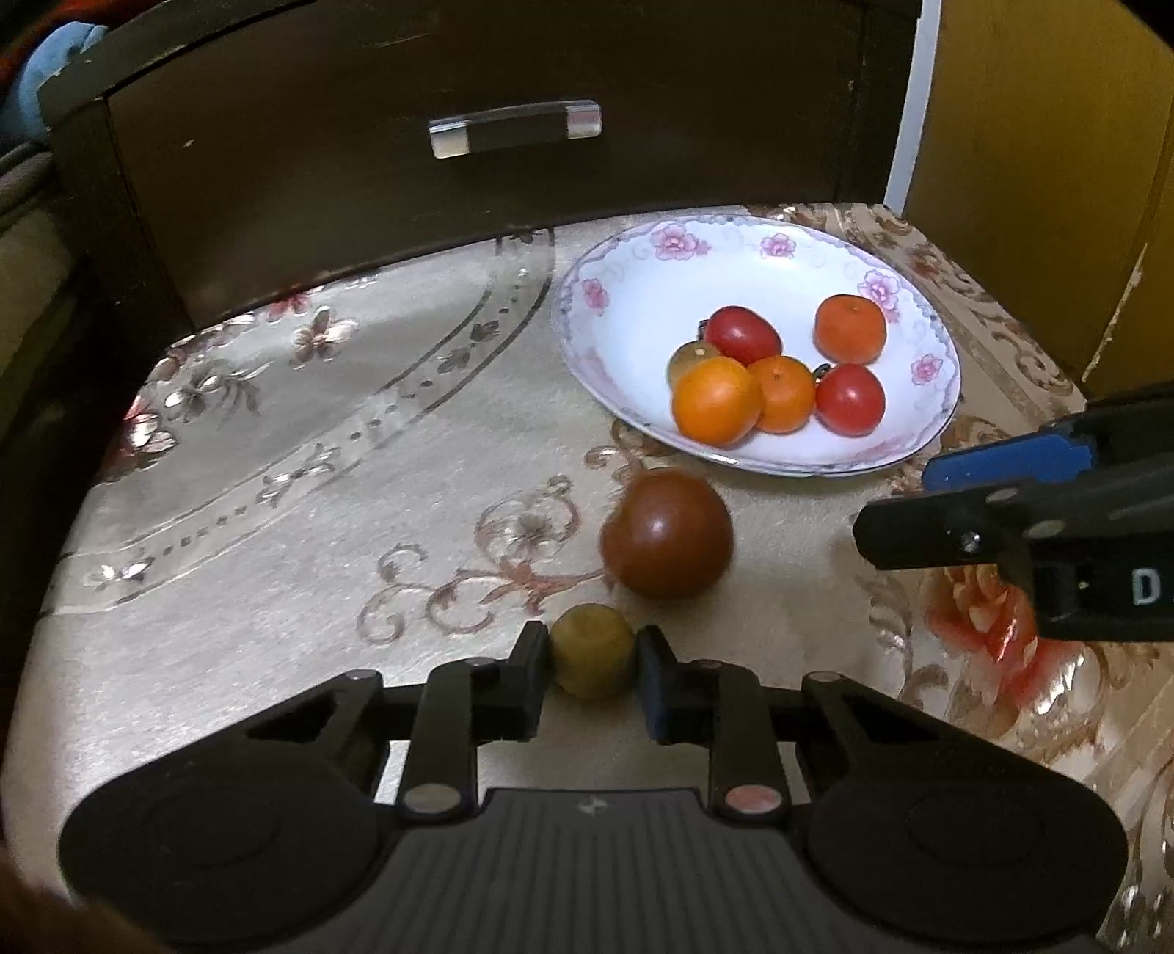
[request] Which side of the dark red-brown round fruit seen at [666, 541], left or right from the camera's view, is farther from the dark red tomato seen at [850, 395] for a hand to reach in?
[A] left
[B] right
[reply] [A] left
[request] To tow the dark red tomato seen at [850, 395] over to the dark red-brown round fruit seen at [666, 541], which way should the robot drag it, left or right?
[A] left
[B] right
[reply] [A] left
